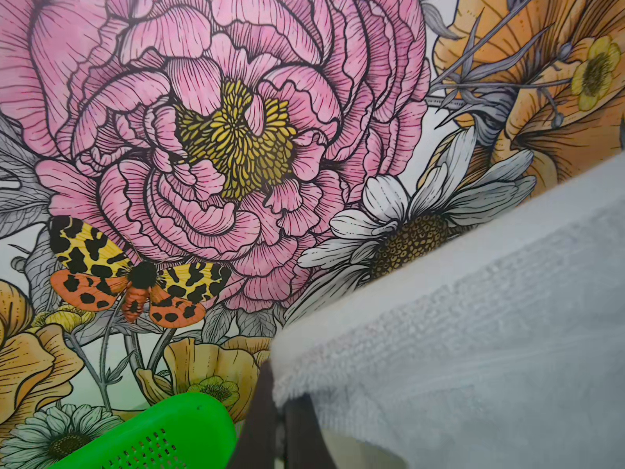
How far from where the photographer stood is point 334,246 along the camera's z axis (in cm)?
29.2

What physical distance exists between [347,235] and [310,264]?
50 millimetres

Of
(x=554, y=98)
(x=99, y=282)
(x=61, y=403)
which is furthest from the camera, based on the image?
(x=554, y=98)

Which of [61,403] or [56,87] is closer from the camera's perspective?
[56,87]

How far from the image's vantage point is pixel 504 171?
32.5cm

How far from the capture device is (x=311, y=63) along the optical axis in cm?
21.2

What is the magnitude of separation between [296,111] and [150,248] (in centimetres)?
17.4

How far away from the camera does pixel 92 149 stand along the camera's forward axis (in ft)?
0.595

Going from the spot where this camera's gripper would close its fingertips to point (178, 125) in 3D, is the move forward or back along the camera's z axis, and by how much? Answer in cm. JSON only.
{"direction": "forward", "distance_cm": 10.1}

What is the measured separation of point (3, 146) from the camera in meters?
0.161

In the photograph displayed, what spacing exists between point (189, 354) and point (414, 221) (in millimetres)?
290

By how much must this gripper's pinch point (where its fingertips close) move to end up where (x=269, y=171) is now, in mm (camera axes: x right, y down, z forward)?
(-28, -101, 140)

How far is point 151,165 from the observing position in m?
0.200

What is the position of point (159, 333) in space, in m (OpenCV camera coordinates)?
(-0.162, 0.098, 0.263)

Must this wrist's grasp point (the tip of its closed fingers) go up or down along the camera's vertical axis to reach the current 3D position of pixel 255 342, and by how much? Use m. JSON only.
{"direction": "down", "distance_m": 0.070}

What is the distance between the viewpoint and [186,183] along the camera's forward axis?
21.4 centimetres

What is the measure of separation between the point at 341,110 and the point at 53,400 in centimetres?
40.1

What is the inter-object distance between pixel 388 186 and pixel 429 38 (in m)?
0.123

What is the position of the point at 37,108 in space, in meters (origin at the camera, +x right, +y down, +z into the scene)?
(-0.194, -0.083, 0.160)

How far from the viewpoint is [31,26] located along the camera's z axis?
144 millimetres

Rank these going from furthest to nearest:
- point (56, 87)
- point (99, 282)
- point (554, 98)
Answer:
point (554, 98) → point (99, 282) → point (56, 87)

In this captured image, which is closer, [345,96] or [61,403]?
[345,96]

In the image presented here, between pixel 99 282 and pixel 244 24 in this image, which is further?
pixel 99 282

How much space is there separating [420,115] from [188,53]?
0.689 ft

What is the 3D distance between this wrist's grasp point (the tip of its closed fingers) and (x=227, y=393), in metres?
0.287

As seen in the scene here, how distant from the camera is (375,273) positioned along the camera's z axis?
32.6 centimetres

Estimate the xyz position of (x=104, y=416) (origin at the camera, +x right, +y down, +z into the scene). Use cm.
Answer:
(-23.8, 19.5, 28.1)
